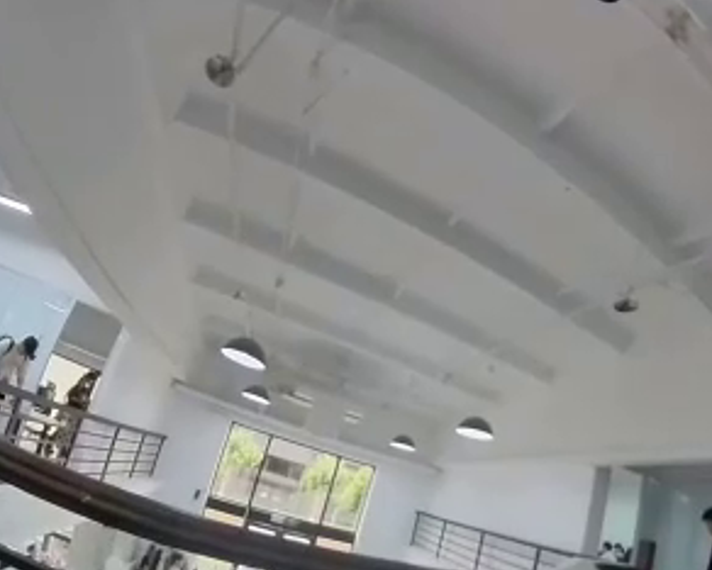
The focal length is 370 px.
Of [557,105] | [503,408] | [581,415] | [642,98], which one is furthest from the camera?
[503,408]

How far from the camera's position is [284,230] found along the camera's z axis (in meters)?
4.691

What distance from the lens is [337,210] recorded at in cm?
404.2

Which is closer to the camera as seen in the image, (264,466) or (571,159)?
(571,159)

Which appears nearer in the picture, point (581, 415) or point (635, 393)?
point (635, 393)

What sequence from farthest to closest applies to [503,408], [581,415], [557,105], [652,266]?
[503,408] > [581,415] > [652,266] > [557,105]

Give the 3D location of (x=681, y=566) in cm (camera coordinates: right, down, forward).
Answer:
(396.2, 331.0, 242.6)

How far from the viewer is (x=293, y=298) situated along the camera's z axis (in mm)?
5665

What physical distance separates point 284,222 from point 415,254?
1.586 metres

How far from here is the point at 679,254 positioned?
2.417 meters

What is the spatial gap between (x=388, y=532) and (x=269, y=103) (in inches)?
238.24

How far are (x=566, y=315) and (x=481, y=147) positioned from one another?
6.816ft

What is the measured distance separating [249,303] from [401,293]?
7.642ft

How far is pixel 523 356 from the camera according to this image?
482.4cm

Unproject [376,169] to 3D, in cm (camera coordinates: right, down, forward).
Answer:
(15.9, -103.8, 344.3)

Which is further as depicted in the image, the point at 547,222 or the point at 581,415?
the point at 581,415

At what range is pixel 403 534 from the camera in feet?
17.003

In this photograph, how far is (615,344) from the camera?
3.661 metres

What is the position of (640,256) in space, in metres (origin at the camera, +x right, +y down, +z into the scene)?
(2.480, -0.421, 2.765)

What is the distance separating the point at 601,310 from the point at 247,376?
5.678 metres

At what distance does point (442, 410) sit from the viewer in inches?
242.08

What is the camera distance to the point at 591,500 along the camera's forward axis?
321.3 centimetres

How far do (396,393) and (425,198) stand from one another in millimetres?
3900
